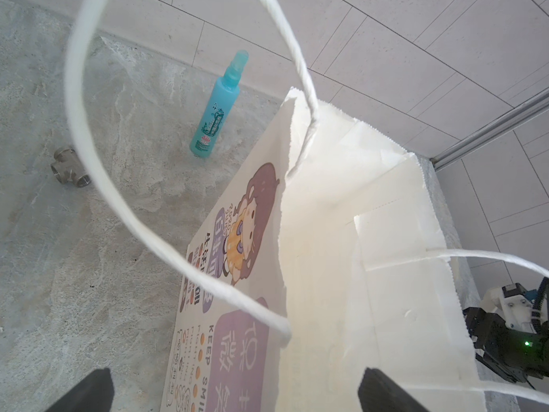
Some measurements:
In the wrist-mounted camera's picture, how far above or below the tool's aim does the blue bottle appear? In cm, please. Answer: Up: 7.7 centimetres
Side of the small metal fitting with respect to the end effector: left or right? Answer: Left
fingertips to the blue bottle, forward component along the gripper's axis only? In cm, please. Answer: About 33.0 centimetres
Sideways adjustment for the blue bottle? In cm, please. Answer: Left: 1.3 centimetres
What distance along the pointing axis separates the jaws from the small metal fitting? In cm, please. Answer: About 27.3 centimetres
